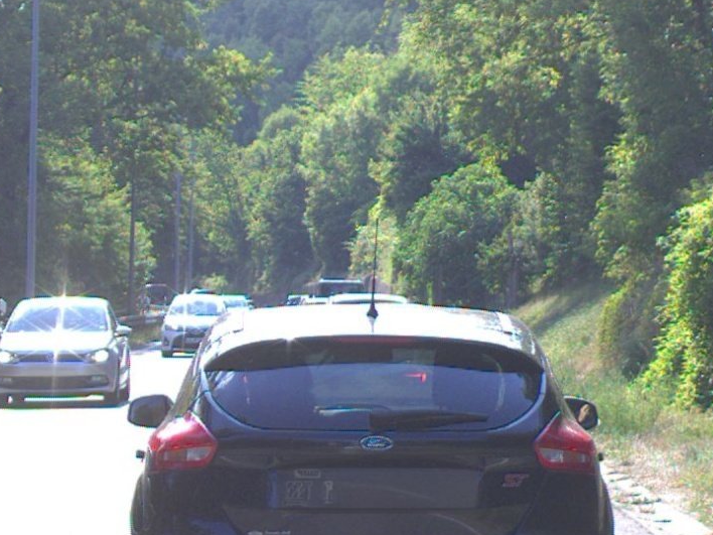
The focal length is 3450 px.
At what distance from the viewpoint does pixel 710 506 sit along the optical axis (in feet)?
80.9

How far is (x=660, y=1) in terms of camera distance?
5501 cm

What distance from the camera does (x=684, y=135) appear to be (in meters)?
61.3

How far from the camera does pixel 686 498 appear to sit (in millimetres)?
25772

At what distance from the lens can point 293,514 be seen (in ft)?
39.2

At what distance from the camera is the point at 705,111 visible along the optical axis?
5506cm

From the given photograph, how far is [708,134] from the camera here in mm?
54477

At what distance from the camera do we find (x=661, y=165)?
6230cm
